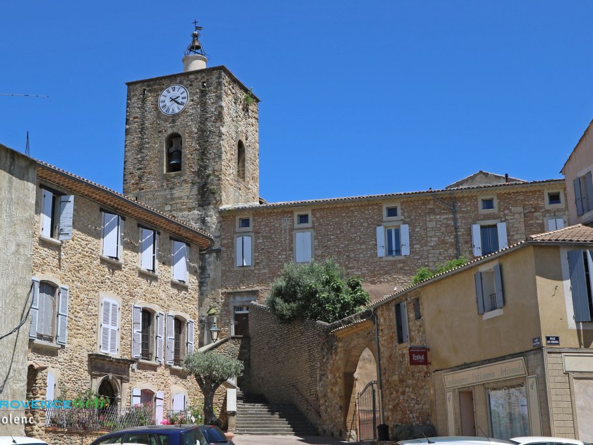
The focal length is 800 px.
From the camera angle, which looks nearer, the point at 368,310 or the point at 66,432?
the point at 66,432

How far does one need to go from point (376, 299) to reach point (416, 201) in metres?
4.77

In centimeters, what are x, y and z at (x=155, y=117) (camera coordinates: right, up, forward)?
(-714, 530, 4074)

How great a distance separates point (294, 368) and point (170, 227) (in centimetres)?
682

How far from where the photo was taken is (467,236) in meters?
34.8

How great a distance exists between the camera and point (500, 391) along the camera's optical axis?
18.1 m

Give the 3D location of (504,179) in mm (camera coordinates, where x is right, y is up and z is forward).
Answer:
(11028, 2299, 42479)

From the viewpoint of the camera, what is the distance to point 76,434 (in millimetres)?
19385

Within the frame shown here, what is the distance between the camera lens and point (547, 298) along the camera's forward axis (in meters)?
17.1

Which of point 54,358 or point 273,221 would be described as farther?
point 273,221

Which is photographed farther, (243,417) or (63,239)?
(243,417)

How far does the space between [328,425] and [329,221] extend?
41.1 ft

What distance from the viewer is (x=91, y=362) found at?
2178 cm

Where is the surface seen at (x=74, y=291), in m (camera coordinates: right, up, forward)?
(-5.97, -1.87, 21.66)

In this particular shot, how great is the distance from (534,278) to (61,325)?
39.0 ft

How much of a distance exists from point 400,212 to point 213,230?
8696 millimetres

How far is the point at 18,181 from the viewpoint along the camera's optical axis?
18252 millimetres

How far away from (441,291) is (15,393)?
10449mm

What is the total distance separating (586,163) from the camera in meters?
22.3

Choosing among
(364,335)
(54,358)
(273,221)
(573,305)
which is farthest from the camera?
(273,221)

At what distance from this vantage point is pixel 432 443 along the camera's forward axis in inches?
374

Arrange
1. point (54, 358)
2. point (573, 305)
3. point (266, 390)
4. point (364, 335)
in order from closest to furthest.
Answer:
point (573, 305) → point (54, 358) → point (364, 335) → point (266, 390)

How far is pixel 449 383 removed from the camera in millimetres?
19706
